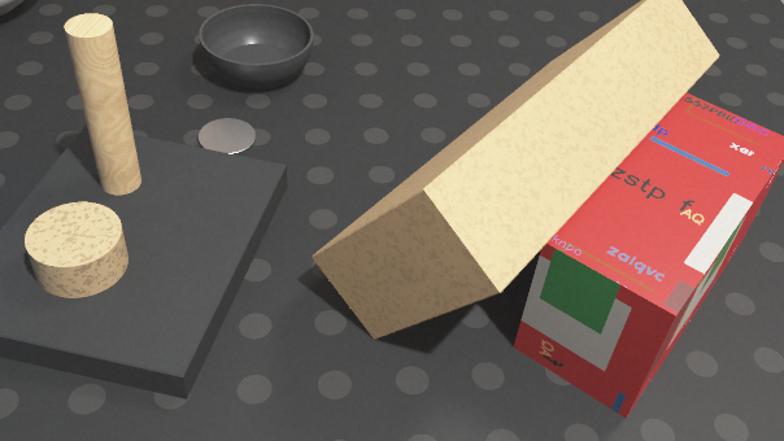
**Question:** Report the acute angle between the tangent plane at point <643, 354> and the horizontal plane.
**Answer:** 90 degrees

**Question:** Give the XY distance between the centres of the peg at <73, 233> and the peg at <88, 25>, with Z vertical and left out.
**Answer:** 1.7 inches

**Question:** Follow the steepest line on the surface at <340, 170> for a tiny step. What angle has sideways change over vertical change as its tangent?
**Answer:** 90 degrees

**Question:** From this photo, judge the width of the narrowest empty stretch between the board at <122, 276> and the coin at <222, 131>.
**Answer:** 0.4 inches

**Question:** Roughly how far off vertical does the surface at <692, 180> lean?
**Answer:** 90 degrees

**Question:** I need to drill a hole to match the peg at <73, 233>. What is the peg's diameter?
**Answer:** 1.2 inches

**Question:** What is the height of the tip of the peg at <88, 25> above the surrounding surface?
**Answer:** 2.7 inches

